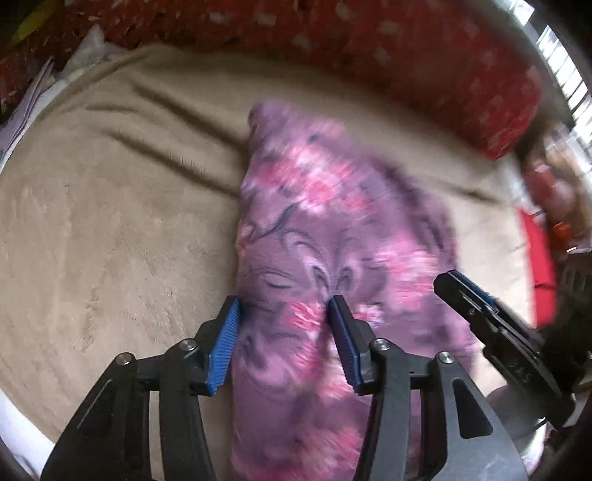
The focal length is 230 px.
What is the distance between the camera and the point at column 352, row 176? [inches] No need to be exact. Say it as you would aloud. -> Six inches
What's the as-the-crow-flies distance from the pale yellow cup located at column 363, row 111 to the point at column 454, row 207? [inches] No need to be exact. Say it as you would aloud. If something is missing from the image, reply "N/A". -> N/A
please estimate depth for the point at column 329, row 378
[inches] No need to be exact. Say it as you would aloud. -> Four inches
